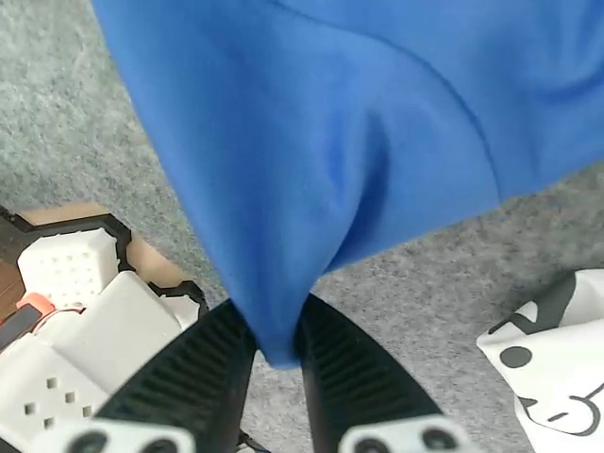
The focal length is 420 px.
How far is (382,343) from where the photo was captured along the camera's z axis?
216mm

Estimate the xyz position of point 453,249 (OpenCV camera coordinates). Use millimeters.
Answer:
(58, 9, 174)

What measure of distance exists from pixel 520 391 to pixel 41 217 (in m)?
0.247

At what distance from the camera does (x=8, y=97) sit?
0.621ft

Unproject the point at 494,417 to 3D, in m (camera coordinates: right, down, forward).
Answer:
(0.097, 0.101, 0.227)

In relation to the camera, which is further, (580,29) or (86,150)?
(86,150)

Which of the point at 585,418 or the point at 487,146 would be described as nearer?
the point at 487,146

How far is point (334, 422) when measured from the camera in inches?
3.23

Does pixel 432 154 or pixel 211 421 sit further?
pixel 432 154

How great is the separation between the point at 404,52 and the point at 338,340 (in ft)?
0.277

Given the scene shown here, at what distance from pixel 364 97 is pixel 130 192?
12.8cm

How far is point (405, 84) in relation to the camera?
12.7 cm

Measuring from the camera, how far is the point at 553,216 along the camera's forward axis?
0.155 m

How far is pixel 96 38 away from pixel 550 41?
0.156 m

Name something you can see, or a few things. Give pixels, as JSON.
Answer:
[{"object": "blue shirt", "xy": [359, 123]}]

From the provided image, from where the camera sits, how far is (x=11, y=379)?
14.7 centimetres

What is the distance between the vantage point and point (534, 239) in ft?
0.532

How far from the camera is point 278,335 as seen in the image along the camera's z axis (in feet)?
0.406
